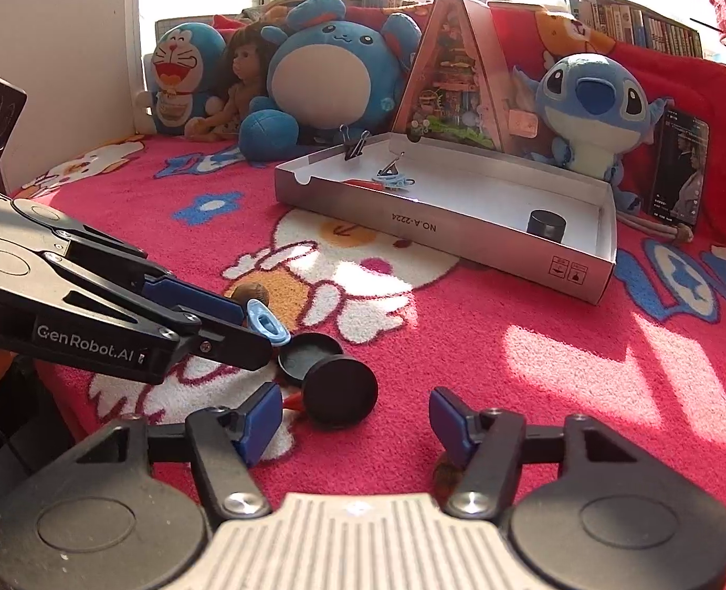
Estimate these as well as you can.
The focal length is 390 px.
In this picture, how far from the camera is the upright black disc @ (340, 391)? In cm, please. 15.6
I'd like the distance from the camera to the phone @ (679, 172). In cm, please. 36.7
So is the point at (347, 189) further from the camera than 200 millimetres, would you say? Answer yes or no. Yes.
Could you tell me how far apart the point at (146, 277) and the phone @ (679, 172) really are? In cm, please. 57.6
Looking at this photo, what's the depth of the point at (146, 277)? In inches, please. 7.1
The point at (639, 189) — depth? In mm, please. 411
